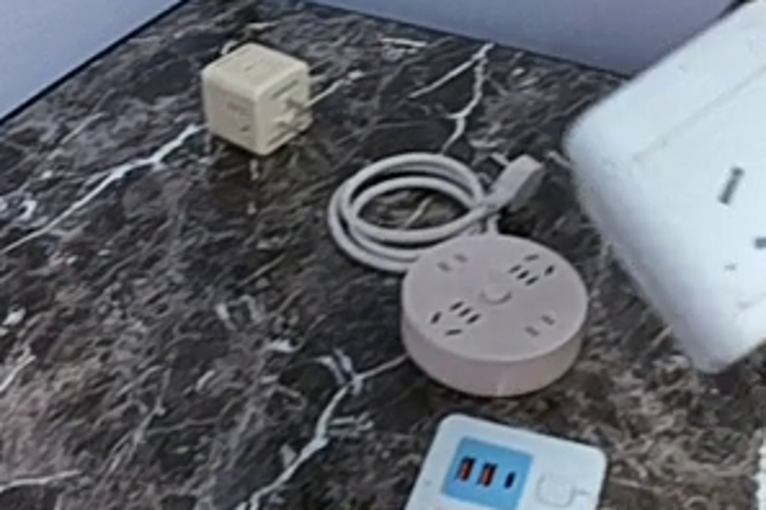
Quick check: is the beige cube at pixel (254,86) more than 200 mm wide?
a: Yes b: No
b
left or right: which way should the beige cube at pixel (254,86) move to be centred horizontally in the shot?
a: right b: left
a
